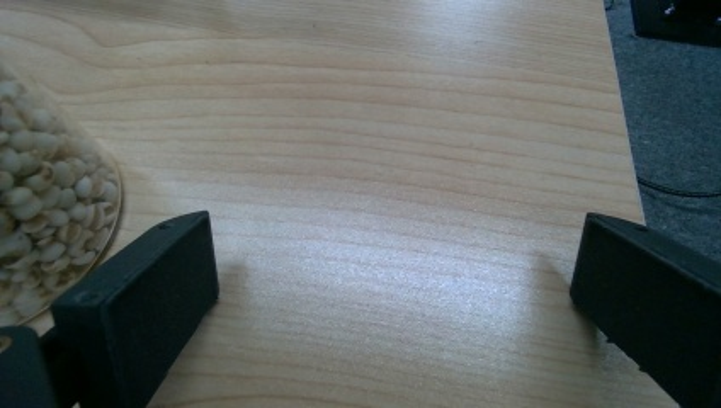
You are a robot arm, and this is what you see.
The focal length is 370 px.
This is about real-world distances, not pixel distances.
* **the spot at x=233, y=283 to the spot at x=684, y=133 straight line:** 121 cm
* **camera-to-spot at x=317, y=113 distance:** 12 cm
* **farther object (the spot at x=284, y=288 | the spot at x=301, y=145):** The spot at x=301, y=145
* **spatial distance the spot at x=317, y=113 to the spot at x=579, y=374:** 11 cm
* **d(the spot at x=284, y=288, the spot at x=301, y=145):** 5 cm
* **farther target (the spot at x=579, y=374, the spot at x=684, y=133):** The spot at x=684, y=133
